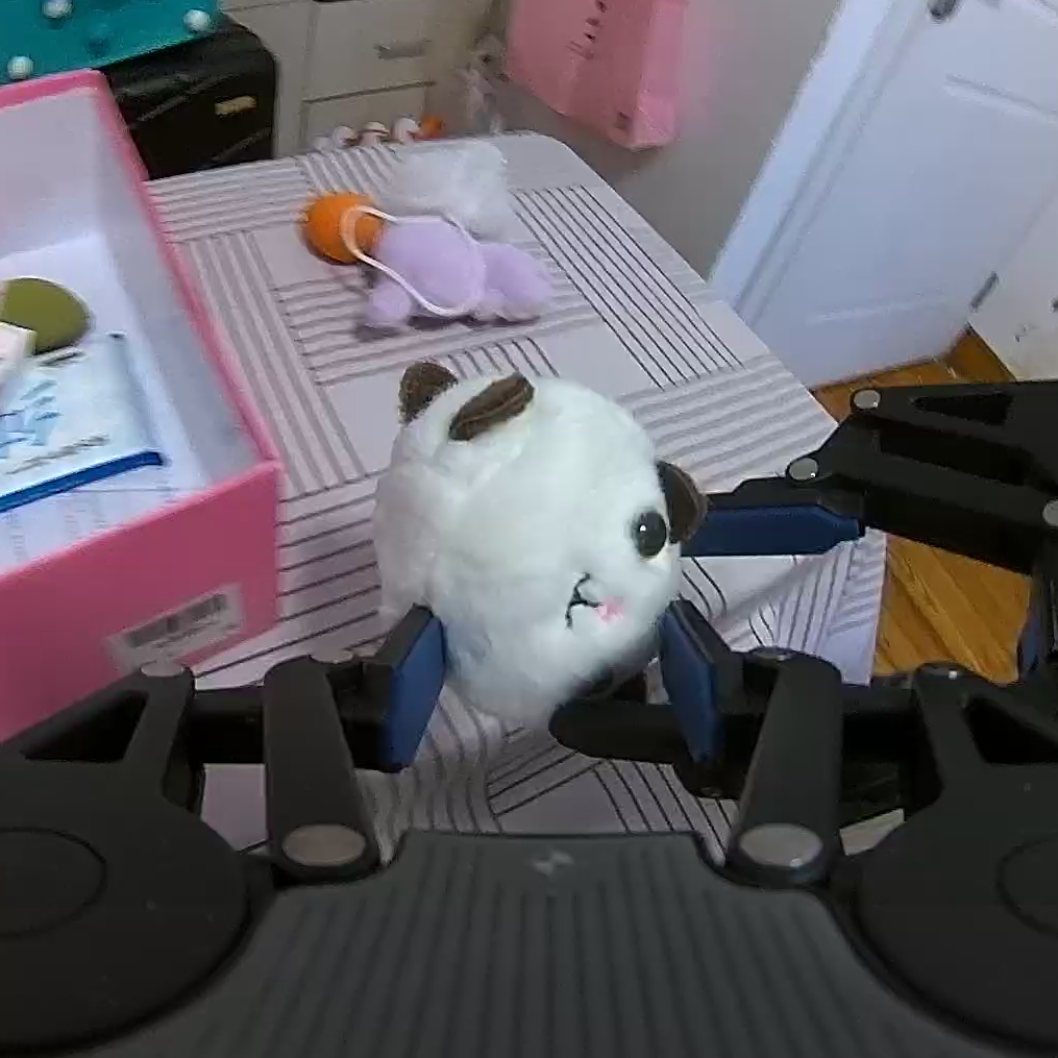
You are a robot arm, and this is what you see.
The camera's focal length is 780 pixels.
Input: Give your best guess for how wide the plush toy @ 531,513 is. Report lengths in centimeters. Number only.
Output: 6.6
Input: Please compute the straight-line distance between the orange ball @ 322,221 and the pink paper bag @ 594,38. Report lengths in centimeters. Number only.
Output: 74.4
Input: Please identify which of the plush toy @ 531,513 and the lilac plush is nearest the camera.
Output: plush toy
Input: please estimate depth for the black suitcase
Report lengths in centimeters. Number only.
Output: 82.2
